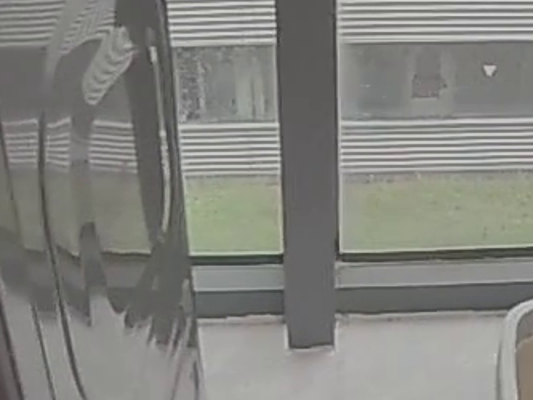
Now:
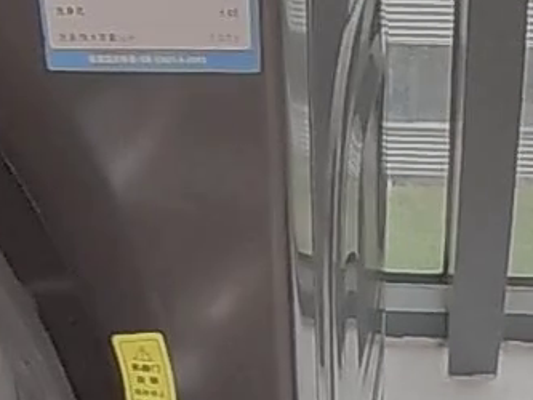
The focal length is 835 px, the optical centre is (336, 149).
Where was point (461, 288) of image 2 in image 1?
[293, 267]
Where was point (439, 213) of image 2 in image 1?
[277, 201]
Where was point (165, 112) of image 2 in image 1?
out of view
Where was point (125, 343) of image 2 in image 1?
out of view
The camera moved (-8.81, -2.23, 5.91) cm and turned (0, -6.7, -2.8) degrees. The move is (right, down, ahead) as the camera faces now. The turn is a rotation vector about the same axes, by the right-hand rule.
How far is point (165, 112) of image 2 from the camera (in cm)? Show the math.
Same point in image 1: out of view, so can't triangulate
Depth ≈ 24.3 cm
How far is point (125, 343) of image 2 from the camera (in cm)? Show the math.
Same point in image 1: out of view, so can't triangulate
Depth ≈ 27.9 cm
